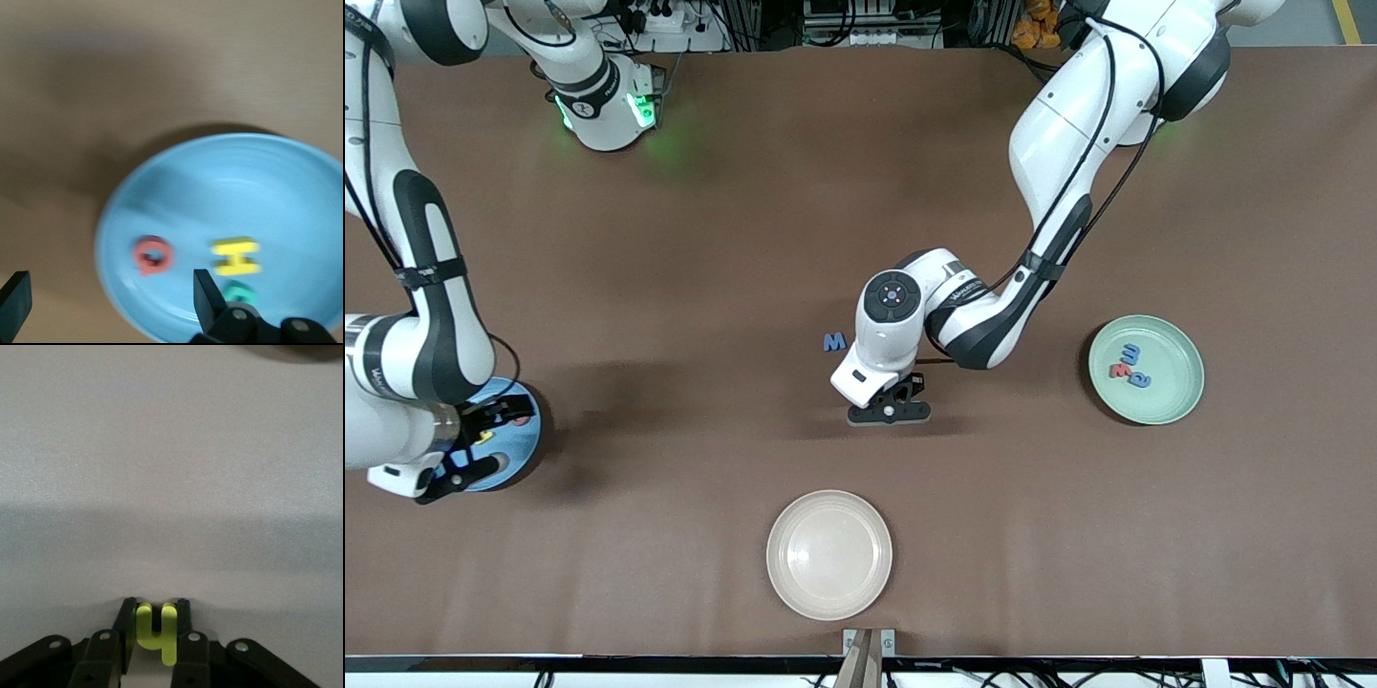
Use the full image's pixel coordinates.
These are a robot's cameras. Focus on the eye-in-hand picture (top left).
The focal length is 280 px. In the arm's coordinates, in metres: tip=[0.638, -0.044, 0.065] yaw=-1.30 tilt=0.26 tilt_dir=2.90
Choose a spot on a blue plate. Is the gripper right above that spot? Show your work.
Blue plate: at (244, 186)
Where the gripper would land: (125, 225)
Gap right in the image ~ 0.089 m
Gap up in the image ~ 0.031 m
Image right, in the arm's axes = (cos(yaw), sin(yaw)) = (cos(-1.30), sin(-1.30)) = (0.267, -0.964)
Image up, in the arm's axes = (-sin(yaw), cos(yaw)) = (0.964, 0.267)
Move = gap right * image right + gap up * image up = 0.089 * (0.267, -0.964) + 0.031 * (0.964, 0.267) = (0.054, -0.078) m
Target = tip + move = (0.638, -0.044) + (0.054, -0.078) = (0.692, -0.122) m
Length of the move = sqrt(0.054**2 + (-0.078)**2) = 0.095 m
Lined up (within 0.02 m)? 0.095 >= 0.02, so no
